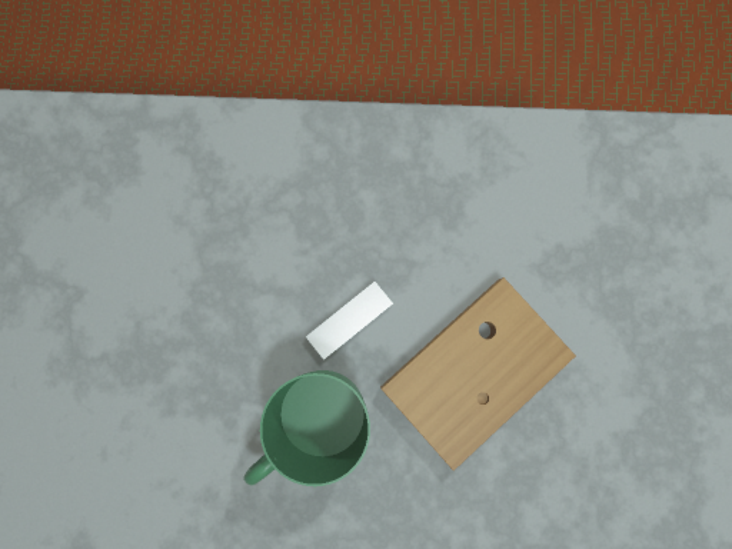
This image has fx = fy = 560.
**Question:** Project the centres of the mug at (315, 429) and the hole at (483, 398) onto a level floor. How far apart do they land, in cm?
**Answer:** 12 cm

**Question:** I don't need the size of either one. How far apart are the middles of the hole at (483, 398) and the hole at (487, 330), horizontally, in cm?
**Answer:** 5 cm

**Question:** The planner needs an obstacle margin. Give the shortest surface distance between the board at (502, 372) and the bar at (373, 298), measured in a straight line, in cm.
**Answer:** 4 cm

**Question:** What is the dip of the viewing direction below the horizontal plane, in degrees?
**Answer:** 84°

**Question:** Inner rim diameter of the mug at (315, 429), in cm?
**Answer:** 7 cm

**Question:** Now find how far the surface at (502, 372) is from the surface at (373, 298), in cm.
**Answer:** 11 cm

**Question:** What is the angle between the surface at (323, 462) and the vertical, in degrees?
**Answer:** 3°

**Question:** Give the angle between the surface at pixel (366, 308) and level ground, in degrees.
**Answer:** 0°

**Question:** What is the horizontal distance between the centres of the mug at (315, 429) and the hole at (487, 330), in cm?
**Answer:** 14 cm

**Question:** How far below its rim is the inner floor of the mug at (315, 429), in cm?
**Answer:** 7 cm

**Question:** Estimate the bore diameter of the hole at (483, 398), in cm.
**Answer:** 1 cm

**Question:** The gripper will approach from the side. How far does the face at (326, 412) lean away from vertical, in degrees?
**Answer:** 90°

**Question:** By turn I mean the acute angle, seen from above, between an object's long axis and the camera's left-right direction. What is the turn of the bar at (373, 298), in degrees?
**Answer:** 39°

